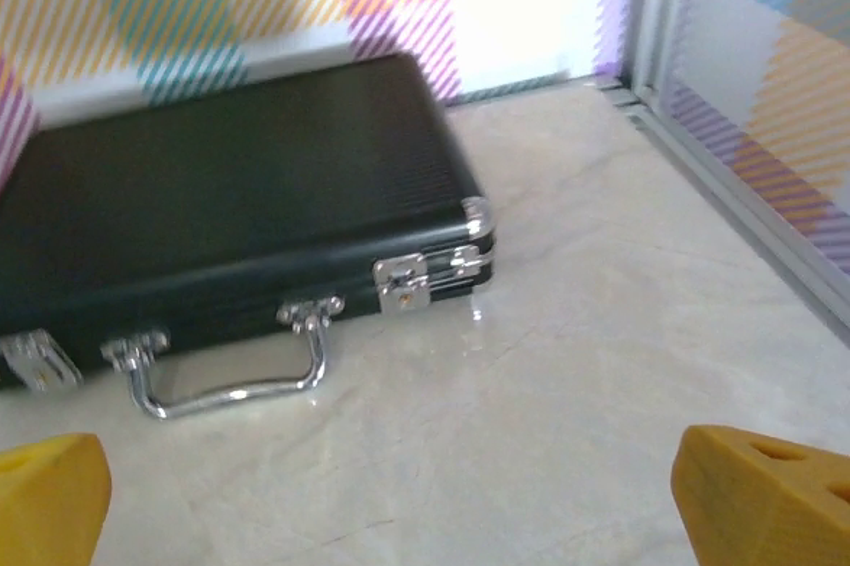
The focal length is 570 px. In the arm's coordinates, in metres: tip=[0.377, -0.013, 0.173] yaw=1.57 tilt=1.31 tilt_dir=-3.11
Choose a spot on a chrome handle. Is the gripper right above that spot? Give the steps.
Chrome handle: at (236, 395)
Where the gripper would land: below the image
Error right in the image ≈ -0.098 m
Error up in the image ≈ 0.124 m
Image right, in the arm's axes = (cos(yaw), sin(yaw)) = (cos(1.57), sin(1.57)) = (0.001, 1.000)
Image up, in the arm's axes = (-sin(yaw), cos(yaw)) = (-1.000, 0.001)
Move = error right × image right + error up × image up = -0.098 × (0.001, 1.000) + 0.124 × (-1.000, 0.001) = (-0.124, -0.098) m
Target = tip + move = (0.377, -0.013) + (-0.124, -0.098) = (0.253, -0.111) m
Length of the move = √((-0.124)² + (-0.098)²) = 0.158 m
Lined up (within 0.02 m)? 0.158 ≥ 0.02, so no
